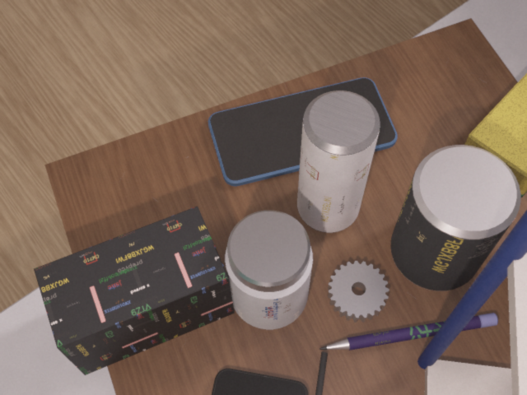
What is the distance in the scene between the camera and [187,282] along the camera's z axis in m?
0.479

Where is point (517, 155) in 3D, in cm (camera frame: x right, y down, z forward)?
(21.1, -3.4, 57.3)

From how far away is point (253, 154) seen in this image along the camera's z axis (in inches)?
23.94

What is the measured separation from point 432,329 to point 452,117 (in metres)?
0.207

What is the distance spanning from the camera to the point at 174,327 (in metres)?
0.520

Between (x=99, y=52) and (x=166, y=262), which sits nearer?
(x=166, y=262)

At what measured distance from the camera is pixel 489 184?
0.476 m

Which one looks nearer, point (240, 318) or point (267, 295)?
point (267, 295)

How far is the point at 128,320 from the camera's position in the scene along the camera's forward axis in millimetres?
470

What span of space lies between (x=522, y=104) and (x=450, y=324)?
251 millimetres

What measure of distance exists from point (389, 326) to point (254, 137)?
20.3 cm

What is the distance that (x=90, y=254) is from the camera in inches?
19.26

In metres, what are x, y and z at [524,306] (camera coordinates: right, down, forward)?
(0.122, 0.051, 0.323)

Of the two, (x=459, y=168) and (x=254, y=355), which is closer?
(x=459, y=168)

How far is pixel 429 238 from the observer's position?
48.3 cm

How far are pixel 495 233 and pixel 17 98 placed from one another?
1.419 metres

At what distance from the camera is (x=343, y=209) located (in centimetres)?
54.1

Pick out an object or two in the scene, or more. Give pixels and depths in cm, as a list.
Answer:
- box (135, 291): 47.6 cm
- jar (268, 268): 46.3 cm
